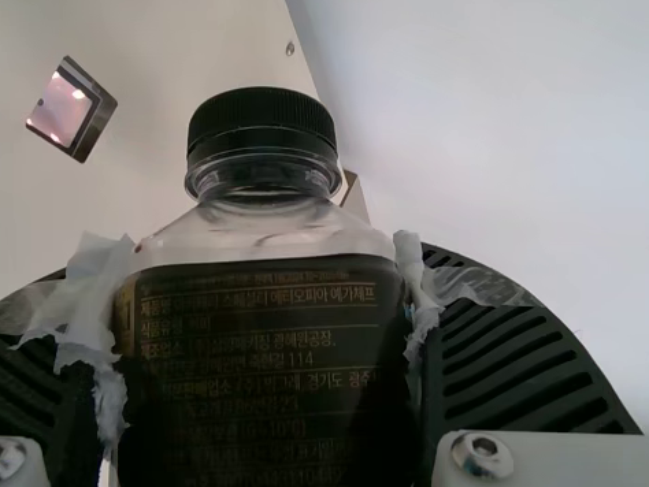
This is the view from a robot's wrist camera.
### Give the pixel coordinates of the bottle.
269,396

